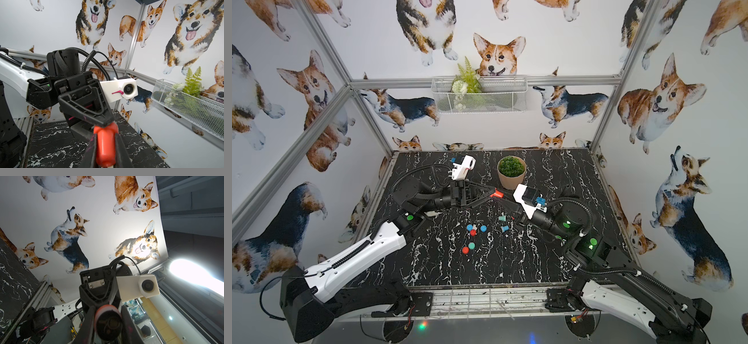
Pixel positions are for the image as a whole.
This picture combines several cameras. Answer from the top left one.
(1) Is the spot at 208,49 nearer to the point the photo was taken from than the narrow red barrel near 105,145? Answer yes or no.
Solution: No.
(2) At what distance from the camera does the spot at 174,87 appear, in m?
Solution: The depth is 0.491 meters.
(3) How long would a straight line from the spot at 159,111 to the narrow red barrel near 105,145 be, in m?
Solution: About 0.702 meters apart.
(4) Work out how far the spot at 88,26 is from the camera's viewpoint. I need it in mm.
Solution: 647 millimeters or so.
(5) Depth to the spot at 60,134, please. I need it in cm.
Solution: I'd say 57.0 centimeters.
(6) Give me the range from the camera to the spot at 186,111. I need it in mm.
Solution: It's roughly 451 millimeters from the lens.
